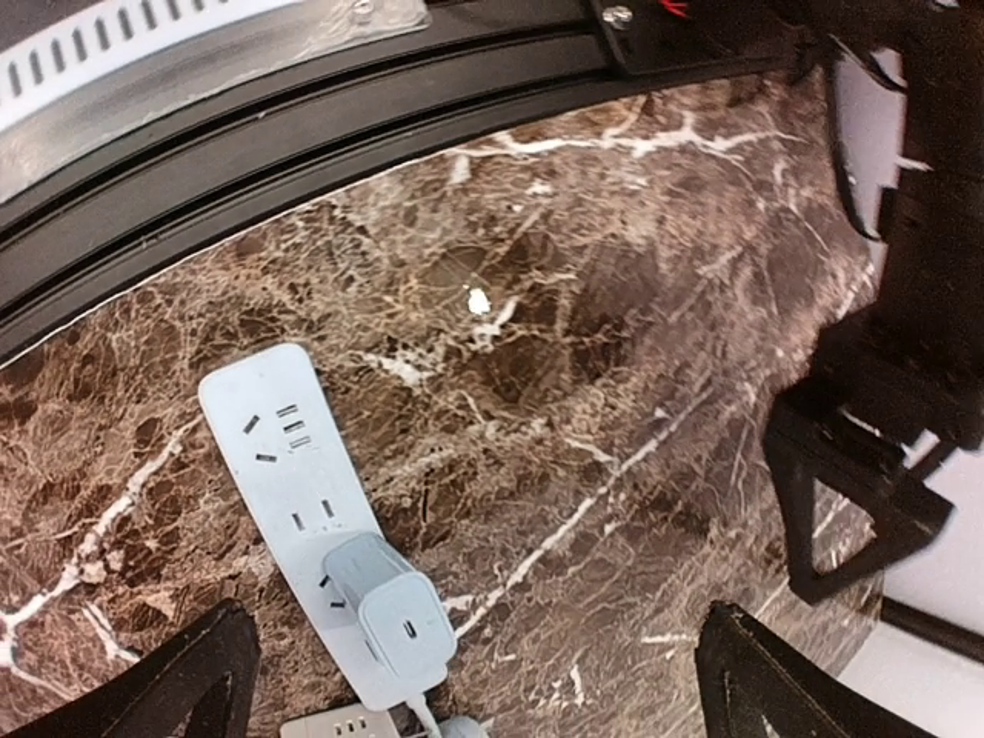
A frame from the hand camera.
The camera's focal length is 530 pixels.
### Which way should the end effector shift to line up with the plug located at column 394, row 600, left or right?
Left

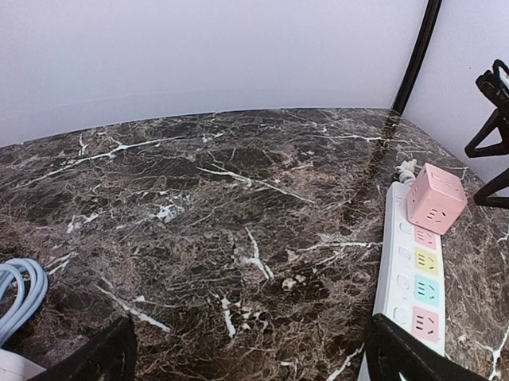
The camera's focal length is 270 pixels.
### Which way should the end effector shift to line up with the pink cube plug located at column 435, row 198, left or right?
Right

